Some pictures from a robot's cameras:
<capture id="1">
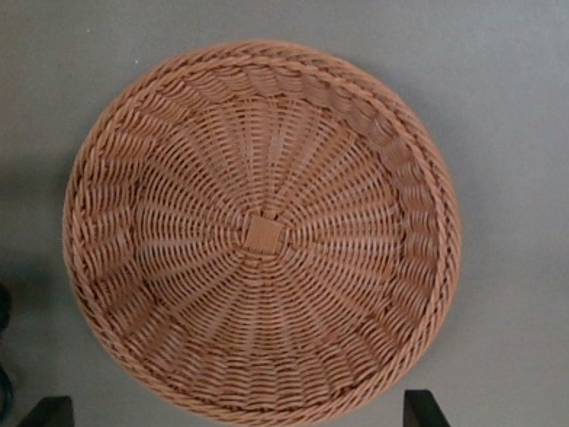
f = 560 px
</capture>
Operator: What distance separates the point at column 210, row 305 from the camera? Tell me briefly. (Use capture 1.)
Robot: That's 47.3 centimetres.
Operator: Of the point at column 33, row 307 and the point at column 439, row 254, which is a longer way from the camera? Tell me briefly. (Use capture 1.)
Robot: The point at column 33, row 307, by depth.
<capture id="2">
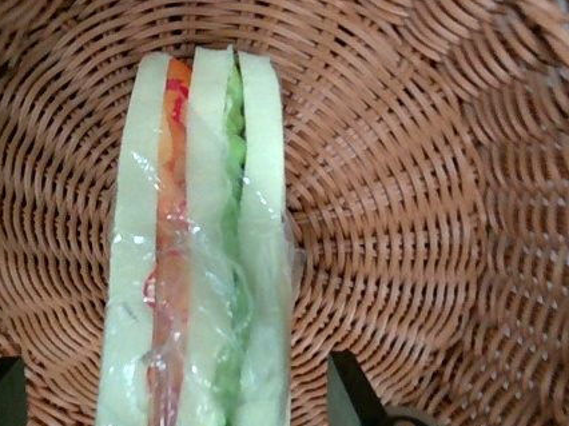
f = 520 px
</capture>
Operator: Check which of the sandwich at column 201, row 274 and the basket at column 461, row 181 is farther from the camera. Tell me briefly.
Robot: The basket is deeper.
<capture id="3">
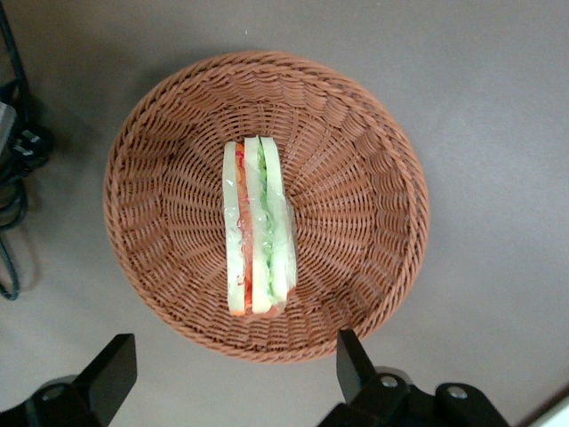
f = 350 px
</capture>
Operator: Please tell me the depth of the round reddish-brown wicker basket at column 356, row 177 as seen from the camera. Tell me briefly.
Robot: Estimated at 32.2 centimetres.
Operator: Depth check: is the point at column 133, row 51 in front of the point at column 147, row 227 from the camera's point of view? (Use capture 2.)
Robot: Nope
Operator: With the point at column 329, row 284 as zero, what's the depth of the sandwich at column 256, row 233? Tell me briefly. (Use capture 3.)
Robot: Looks like -10.3 centimetres.
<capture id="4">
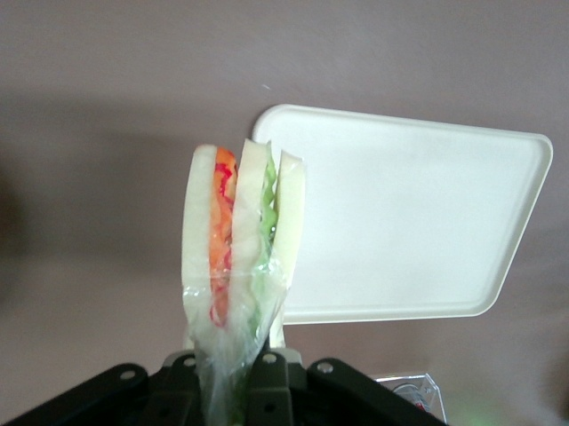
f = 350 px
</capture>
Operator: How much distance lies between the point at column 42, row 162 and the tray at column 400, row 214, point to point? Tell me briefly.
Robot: approx 39.1 centimetres
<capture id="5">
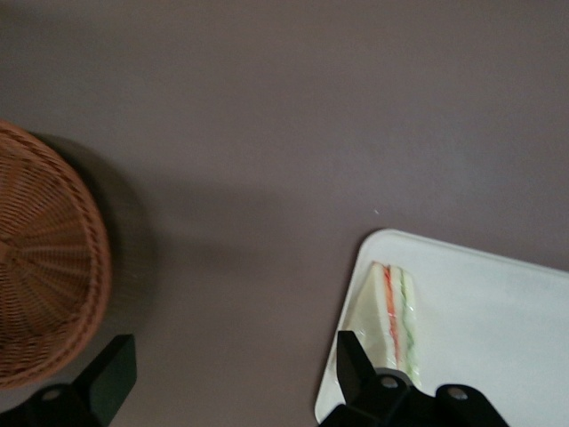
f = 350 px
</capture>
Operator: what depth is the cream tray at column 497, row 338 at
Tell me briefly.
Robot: It's about 41.1 centimetres away.
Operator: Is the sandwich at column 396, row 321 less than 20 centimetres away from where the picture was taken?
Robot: Nope
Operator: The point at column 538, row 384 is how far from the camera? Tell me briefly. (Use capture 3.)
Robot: About 39.2 centimetres.
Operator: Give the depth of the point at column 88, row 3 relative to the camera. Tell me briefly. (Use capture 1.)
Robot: I'd say 44.3 centimetres.
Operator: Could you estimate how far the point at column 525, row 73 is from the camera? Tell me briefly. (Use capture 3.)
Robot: Maybe 29.2 centimetres.
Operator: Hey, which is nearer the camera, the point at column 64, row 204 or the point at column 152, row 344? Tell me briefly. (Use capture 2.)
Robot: Pretty sure it's the point at column 152, row 344.
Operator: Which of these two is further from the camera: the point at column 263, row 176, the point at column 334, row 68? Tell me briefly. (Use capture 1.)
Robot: Farther: the point at column 263, row 176
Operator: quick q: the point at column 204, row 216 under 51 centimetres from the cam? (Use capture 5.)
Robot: Yep
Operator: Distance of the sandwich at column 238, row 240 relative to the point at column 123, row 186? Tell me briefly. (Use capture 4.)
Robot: 26.9 centimetres or so.
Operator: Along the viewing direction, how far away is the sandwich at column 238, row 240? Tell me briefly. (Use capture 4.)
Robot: Around 13.1 centimetres.
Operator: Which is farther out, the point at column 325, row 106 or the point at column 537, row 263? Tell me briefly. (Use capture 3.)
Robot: The point at column 537, row 263, by depth.
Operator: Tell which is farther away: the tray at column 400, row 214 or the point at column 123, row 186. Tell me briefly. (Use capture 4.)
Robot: The tray at column 400, row 214 is further.
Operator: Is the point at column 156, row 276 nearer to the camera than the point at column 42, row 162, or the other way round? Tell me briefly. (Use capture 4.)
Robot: That would be the point at column 42, row 162.
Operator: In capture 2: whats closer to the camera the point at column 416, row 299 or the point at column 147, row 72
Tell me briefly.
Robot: Looks like the point at column 147, row 72.
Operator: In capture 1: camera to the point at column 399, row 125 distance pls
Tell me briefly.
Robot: 38.1 centimetres or so.
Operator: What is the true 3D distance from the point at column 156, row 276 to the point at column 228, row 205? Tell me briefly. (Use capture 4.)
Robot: roughly 29.6 centimetres
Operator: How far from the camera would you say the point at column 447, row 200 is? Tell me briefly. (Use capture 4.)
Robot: I'd estimate 43.6 centimetres.
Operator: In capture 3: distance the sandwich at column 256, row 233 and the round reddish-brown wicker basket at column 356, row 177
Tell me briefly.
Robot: Approximately 11.7 centimetres.
